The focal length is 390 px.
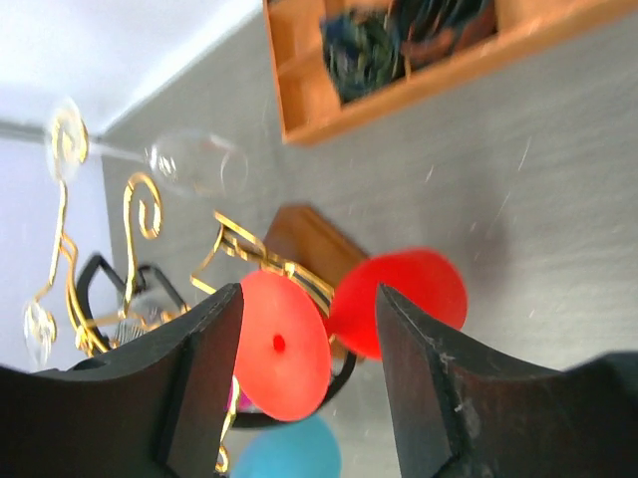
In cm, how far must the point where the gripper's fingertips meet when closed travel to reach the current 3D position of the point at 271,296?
5.0

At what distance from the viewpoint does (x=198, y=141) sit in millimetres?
664

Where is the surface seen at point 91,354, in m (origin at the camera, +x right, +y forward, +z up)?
(-0.159, 0.278, -0.079)

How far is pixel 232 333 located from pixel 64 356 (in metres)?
0.92

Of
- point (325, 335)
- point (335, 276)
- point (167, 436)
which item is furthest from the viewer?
point (335, 276)

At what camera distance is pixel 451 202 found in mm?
399

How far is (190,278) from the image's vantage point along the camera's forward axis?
0.70m

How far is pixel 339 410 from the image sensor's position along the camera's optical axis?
0.50 metres

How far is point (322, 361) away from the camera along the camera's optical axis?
17.8 cm

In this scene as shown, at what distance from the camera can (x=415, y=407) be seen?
0.09 metres

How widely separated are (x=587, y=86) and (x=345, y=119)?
226 mm

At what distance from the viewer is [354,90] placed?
0.40 meters

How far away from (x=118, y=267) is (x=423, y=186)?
0.74 metres

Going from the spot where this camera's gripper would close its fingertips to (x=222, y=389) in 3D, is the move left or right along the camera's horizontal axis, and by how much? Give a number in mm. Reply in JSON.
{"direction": "left", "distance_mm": 24}

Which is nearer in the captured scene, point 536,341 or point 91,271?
point 91,271

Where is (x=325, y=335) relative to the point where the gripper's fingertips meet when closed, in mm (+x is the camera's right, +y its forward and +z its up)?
(7, 27, -23)

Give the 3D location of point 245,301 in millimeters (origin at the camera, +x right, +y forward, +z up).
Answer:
(-35, 205, -30)

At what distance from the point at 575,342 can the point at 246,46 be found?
0.56 meters

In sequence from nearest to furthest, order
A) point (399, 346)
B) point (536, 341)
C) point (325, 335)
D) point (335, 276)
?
point (399, 346), point (325, 335), point (536, 341), point (335, 276)

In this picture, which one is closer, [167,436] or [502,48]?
[167,436]

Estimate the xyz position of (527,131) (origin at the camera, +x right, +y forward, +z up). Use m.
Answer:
(0.194, 0.351, 0.101)

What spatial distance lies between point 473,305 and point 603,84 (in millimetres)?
219

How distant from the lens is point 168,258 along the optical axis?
2.433 feet

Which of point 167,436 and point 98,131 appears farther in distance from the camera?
point 98,131

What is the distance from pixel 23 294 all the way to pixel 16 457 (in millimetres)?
968

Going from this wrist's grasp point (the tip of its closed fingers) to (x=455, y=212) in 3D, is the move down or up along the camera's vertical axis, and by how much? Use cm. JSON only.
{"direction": "up", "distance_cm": 4.9}

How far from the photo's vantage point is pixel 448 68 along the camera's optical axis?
353mm
